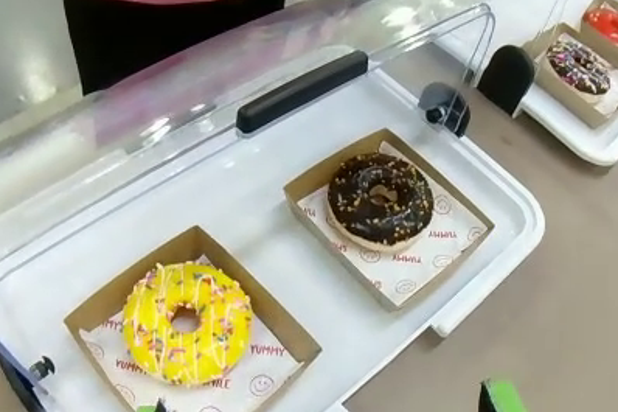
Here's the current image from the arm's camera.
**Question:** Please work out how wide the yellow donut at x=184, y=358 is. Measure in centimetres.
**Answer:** 9.3

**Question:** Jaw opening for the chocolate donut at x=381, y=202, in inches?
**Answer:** 3.6

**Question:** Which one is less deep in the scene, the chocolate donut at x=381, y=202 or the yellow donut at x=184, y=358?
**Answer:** yellow donut

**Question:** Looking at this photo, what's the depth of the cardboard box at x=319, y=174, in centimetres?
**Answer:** 49.8

